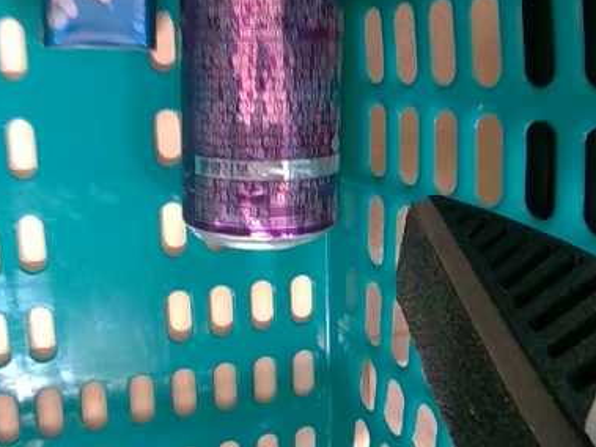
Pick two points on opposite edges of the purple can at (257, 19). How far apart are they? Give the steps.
Actual size: about 5.3 cm
Opposite edges: (183, 19), (342, 19)
Size in the image = 342 - 183 = 159 px
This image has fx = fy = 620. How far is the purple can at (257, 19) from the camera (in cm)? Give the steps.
Distance = focal length * actual size / size in the image = 620 * 5.3 / 159 = 20.7 cm
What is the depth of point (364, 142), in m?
0.231
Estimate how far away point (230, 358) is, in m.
0.266
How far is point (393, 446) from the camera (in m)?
0.233
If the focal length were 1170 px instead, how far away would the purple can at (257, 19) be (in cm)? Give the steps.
Distance = focal length * actual size / size in the image = 1170 * 5.3 / 159 = 39.0 cm
